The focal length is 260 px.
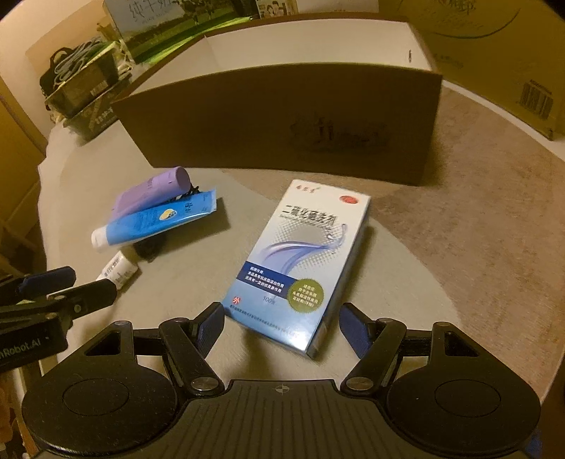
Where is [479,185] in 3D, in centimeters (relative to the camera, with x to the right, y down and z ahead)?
(20.6, -6.1, 21.4)

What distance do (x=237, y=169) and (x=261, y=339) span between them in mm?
187

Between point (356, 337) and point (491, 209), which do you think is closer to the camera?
point (356, 337)

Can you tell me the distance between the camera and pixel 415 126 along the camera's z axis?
0.569 feet

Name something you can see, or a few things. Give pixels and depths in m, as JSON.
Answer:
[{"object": "blue-and-white medicine box", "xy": [300, 261], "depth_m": 0.169}]

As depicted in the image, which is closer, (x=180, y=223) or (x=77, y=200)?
(x=180, y=223)

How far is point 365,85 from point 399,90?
0.026 m

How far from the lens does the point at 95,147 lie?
0.442 m

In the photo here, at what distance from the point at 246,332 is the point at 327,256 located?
0.086m

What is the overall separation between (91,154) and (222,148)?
384mm

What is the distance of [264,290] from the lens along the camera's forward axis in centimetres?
16.4

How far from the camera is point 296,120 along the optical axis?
0.207 m

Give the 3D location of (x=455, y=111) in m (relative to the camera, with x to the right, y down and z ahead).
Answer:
(0.246, -0.189, 0.279)

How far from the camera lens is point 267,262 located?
173 mm

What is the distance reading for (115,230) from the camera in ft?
0.732

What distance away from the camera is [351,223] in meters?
0.176

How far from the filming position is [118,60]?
42.6 cm

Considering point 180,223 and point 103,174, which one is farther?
point 103,174
